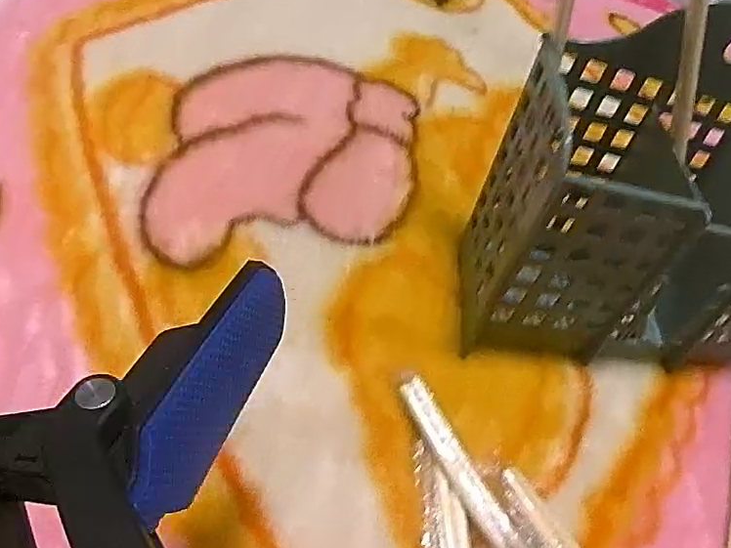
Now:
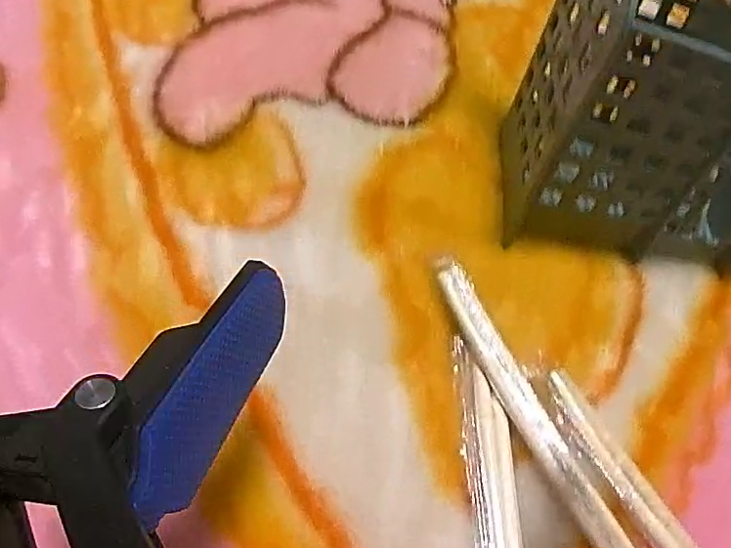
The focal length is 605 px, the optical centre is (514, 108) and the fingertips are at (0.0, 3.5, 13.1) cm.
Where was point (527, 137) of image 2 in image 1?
[481, 255]
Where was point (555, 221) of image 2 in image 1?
[507, 334]
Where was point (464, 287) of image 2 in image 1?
[425, 396]
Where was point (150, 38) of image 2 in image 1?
[133, 158]
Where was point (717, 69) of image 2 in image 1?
[648, 207]
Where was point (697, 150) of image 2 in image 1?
[635, 273]
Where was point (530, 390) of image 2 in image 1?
[484, 486]
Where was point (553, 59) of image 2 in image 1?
[511, 171]
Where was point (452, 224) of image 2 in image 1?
[414, 337]
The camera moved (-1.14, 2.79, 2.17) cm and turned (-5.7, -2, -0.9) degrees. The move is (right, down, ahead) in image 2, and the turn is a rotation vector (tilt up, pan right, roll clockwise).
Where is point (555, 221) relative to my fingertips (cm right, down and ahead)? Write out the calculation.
Same point in image 1: (507, 334)
Lens distortion: too large to triangulate
Estimated depth ≈ 23.6 cm
Right of the camera = (x - centre x) × depth / focal length = (555 - 514) × 23.6 / 605 = 1.6 cm
Down from the camera = (y - centre y) × depth / focal length = (221 - 108) × 23.6 / 605 = 4.4 cm
From the fingertips = (right, down, depth) - fingertips = (1.6, 4.4, 23.6) - (0.0, 3.5, 13.1) = (1.6, 0.9, 10.5) cm
Between the fingers? no
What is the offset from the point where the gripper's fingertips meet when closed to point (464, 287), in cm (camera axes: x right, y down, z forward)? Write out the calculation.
Same point in image 1: (425, 396)
Lens distortion: too large to triangulate
Estimated depth ≈ 20.4 cm
Right of the camera ≈ -1.7 cm
Down from the camera ≈ 6.2 cm
From the fingertips = (right, down, depth) - fingertips = (-1.7, 6.2, 20.4) - (0.0, 3.5, 13.1) = (-1.7, 2.7, 7.3) cm
Between the fingers? no
